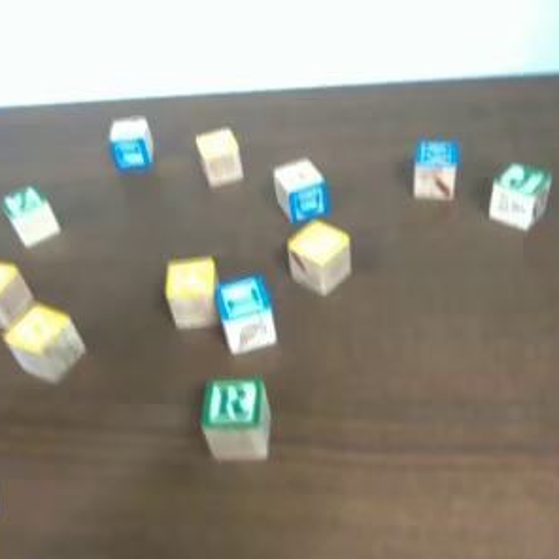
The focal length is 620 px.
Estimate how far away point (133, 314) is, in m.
0.420
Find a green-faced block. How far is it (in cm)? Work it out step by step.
Pixel: (233, 405)
Endpoints: (204, 405), (266, 403)
Size in the image = sqrt((266 - 204)^2 + (405 - 403)^2) = 62 px
Physical size ≈ 3.3 cm
Distance from the camera = focal length * physical size / size in the image = 620 * 3.3 / 62 = 33.0 cm
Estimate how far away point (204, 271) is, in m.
0.398
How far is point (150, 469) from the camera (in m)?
0.331
